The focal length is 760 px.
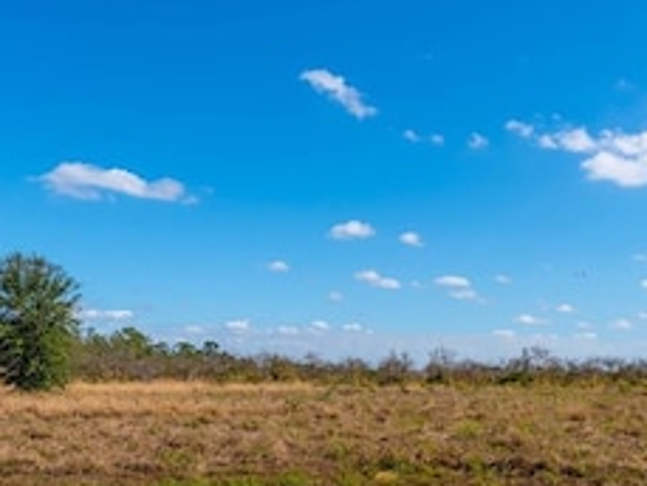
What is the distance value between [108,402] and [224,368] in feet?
87.1

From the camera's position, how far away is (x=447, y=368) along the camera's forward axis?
5107 cm

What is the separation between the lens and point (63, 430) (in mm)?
19240

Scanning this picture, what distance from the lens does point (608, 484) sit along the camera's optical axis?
37.8 feet

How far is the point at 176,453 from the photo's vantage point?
50.1 ft

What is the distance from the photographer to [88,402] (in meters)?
29.3

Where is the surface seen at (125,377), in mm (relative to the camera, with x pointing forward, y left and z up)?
(54369, 14222, -10108)

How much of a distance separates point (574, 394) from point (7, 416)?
25.1 meters

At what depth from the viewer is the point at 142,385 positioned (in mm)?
43866

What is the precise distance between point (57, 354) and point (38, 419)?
14804 mm

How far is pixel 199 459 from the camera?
14.6 meters

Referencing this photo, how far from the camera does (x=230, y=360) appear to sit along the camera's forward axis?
59058 millimetres

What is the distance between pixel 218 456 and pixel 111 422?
7.78 metres

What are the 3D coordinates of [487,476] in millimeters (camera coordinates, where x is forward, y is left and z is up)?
(12604, -2863, -4124)

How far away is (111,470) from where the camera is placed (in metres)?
13.6

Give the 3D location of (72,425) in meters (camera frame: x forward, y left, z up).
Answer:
(20.67, 6.94, -5.19)
